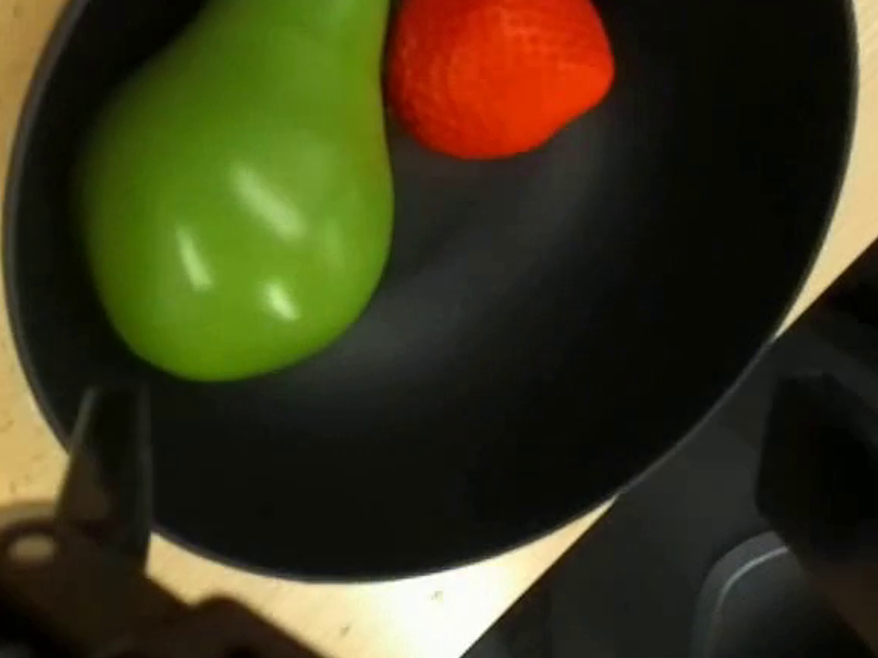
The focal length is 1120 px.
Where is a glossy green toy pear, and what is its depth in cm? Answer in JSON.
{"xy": [232, 160], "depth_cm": 20.3}
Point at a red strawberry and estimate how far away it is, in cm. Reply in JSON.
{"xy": [503, 61], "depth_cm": 22.2}
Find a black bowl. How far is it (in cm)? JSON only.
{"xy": [598, 267], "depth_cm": 28.6}
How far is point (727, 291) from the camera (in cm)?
26.2
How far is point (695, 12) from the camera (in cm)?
24.2
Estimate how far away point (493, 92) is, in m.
0.225
